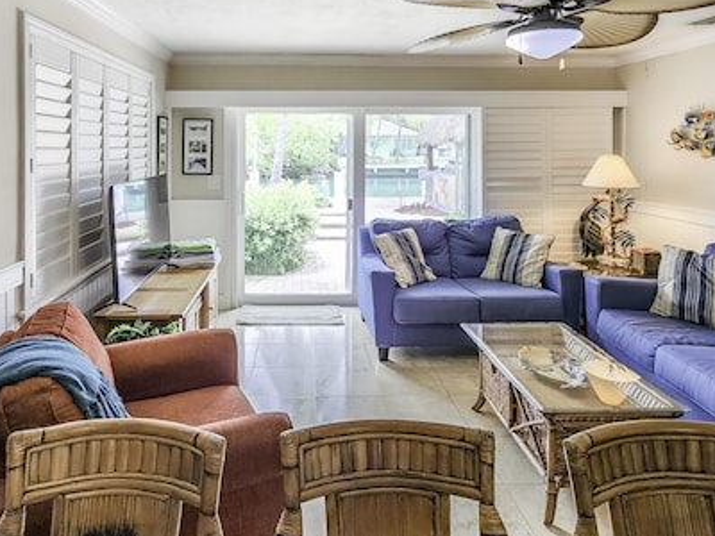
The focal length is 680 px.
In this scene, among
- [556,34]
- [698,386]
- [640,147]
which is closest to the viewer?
[556,34]

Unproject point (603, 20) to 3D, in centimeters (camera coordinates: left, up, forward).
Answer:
(-104, 106, 301)

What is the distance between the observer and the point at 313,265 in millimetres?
6635

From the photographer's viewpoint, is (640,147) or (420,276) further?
(640,147)

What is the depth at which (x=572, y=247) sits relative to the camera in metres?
6.46

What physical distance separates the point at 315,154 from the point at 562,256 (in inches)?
97.3

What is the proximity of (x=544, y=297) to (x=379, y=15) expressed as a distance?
223 cm

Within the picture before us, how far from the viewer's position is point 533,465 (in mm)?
3186

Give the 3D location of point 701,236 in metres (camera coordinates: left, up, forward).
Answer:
(-2.56, 0.23, 5.32)

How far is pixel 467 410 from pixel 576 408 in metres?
1.26

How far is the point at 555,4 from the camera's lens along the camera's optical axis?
270cm

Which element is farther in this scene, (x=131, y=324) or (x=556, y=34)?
(x=131, y=324)

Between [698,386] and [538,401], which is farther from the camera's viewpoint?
[698,386]

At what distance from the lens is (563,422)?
2.73m

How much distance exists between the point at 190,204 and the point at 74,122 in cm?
277

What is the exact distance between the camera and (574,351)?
3600 millimetres

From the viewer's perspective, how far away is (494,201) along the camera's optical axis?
20.9 feet

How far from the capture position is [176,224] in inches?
245

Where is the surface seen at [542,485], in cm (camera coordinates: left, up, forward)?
(-80, -95, 305)

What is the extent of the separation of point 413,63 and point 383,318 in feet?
8.45

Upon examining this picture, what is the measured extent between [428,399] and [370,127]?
3135mm

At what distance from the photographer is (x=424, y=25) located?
472 cm

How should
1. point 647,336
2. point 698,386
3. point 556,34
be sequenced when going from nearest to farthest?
point 556,34 < point 698,386 < point 647,336
